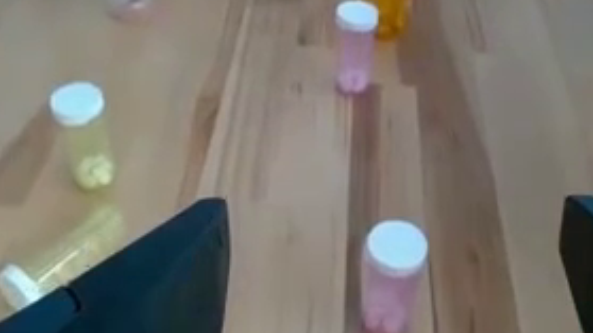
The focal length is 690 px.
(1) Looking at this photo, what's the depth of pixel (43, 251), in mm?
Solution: 368
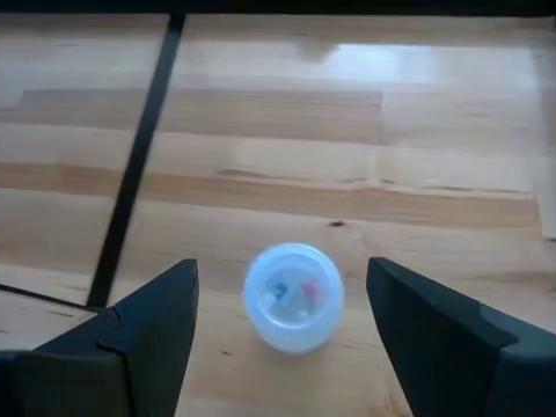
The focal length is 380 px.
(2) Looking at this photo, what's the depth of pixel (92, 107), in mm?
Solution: 235
